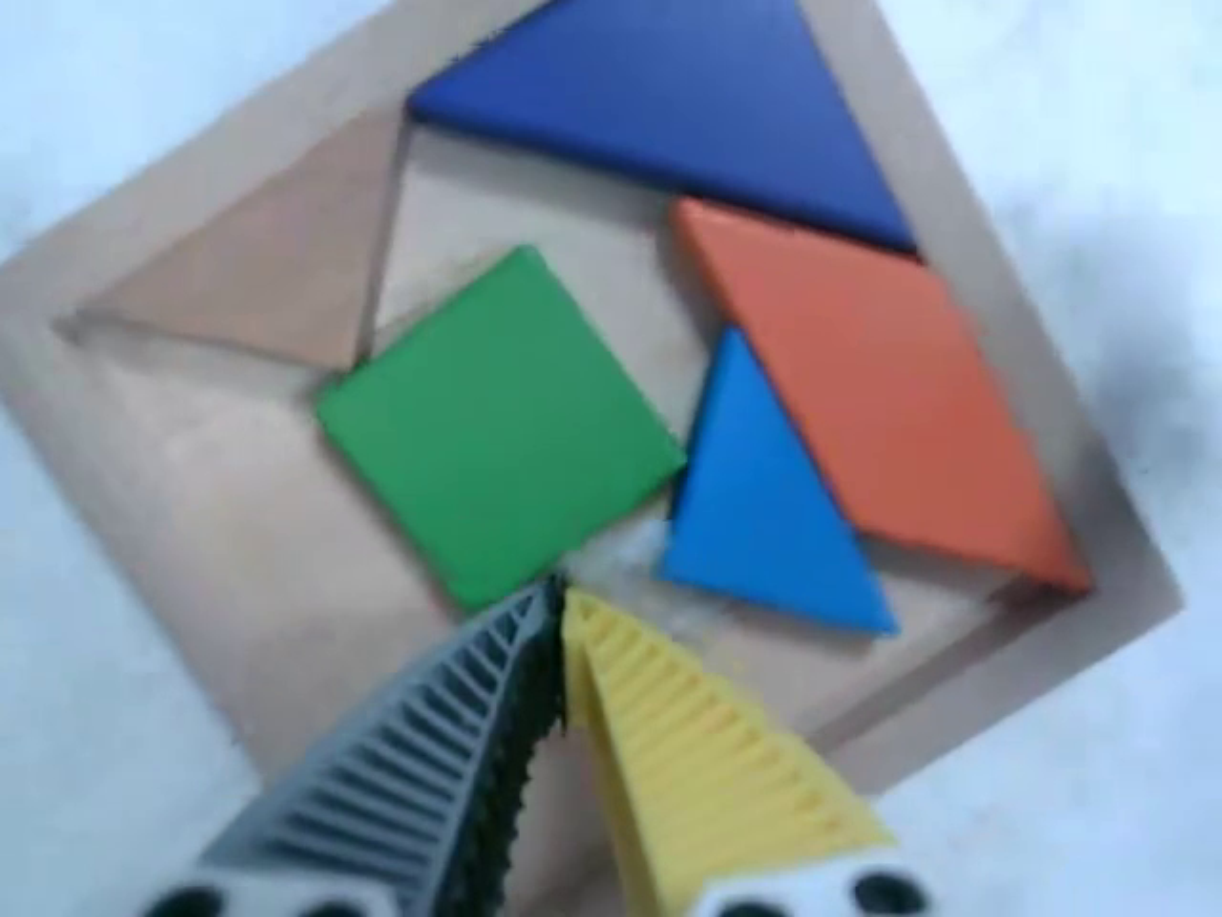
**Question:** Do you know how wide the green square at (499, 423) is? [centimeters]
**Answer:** approx. 3.6cm

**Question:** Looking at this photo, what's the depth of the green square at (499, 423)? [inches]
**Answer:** approx. 4.5in

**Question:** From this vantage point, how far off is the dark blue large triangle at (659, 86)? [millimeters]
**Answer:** approx. 110mm

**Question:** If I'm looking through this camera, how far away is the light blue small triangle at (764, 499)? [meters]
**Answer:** approx. 0.115m

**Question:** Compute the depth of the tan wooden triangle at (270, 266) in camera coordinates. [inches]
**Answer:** approx. 4.5in

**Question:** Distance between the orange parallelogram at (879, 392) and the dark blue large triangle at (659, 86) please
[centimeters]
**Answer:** approx. 4.9cm

